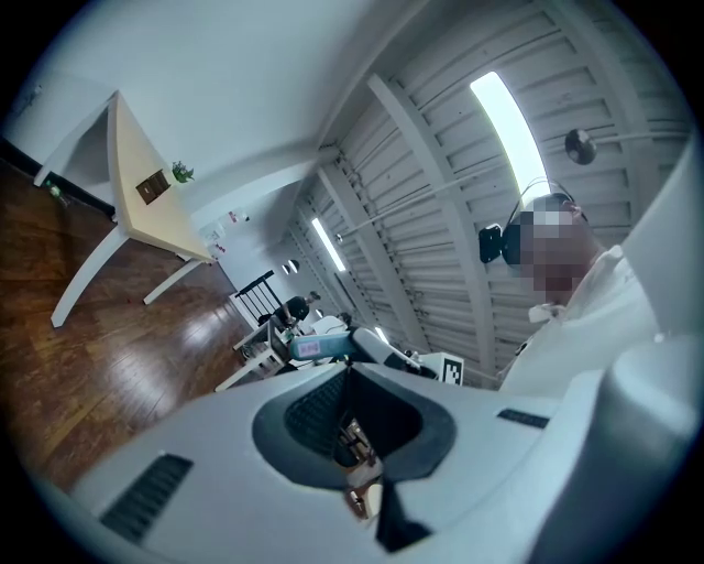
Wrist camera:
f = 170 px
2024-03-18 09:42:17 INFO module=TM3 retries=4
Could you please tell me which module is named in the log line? The module named in the log line is TM3.
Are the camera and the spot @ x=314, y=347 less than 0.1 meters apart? Nope
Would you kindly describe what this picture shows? A tilted, wide-angle view from a gripper shows a room with a wooden floor, furniture, a ribbed ceiling with lights, and a person in white whose face is pixelated.
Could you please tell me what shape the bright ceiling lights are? The ceiling lights are long, narrow strips.
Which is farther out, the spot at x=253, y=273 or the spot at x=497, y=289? The spot at x=253, y=273
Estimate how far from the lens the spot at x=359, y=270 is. Around 4.13 meters
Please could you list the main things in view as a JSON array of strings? ["table", "green plant", "wooden floor", "ceiling lights", "person in white", "gripper", "black-and-white marker"]
